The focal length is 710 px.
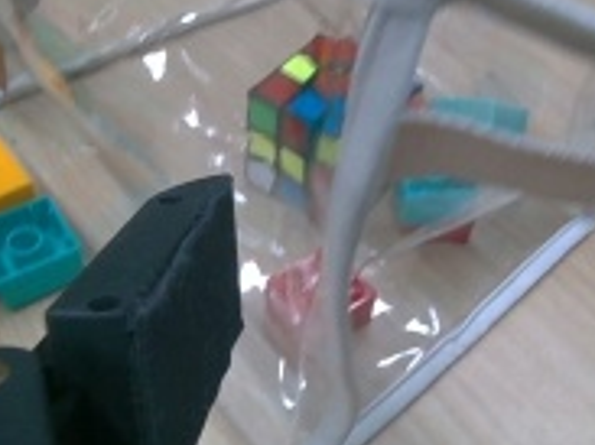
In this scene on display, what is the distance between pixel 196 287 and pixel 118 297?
0.013 meters

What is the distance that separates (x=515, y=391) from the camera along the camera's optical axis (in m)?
0.282

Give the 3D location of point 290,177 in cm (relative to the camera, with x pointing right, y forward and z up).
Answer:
(-0.2, 32.0, 2.1)

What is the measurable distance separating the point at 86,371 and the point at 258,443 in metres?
0.207

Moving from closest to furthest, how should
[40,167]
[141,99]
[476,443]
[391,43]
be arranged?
[391,43] < [476,443] < [40,167] < [141,99]

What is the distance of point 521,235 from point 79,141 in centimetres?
21.7

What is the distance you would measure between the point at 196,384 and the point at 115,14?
1.218 feet

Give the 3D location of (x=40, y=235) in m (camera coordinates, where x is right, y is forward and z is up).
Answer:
(-0.098, 0.291, -0.004)

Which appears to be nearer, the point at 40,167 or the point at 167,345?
the point at 167,345

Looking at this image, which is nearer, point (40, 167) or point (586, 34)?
point (586, 34)

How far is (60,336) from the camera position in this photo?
7.0 centimetres

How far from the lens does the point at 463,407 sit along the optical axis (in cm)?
27.7

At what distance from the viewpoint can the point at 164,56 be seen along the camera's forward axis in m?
0.396

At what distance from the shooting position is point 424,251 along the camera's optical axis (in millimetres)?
323

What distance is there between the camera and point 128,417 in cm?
7.1

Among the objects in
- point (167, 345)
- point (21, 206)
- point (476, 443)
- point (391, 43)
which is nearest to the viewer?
point (167, 345)

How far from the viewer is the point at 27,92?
37.0 centimetres

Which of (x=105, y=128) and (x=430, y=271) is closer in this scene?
(x=430, y=271)

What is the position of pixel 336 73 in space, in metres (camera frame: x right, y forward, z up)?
(0.018, 0.310, 0.066)

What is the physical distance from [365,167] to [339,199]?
0.011m

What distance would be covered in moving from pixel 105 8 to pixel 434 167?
12.91 inches

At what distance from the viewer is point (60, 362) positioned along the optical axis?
0.071 m

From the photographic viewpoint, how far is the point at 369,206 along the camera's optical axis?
13.6 centimetres
